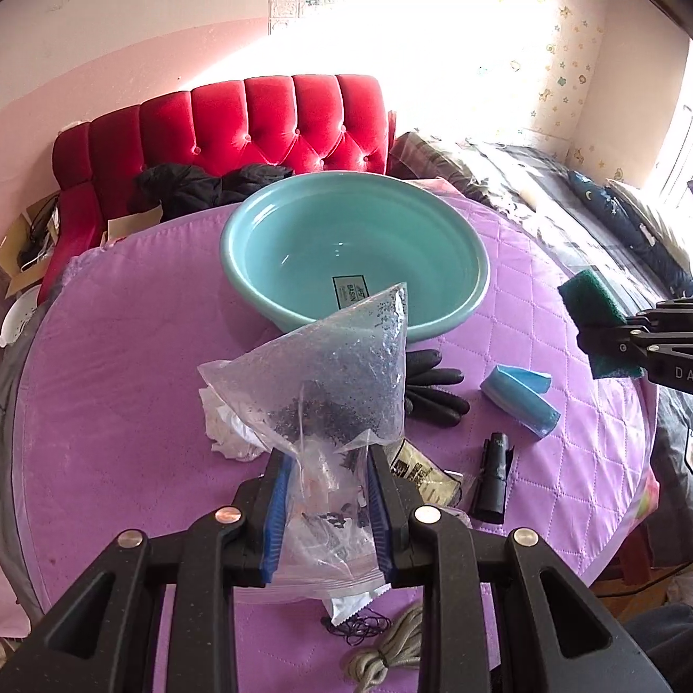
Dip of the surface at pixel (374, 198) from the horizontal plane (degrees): 67 degrees
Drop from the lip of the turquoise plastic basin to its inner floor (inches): 4 inches
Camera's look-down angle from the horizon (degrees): 54 degrees
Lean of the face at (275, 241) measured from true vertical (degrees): 27 degrees
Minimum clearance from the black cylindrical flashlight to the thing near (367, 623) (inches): 5 inches
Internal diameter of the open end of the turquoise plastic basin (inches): 10 inches
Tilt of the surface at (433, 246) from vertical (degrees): 11 degrees
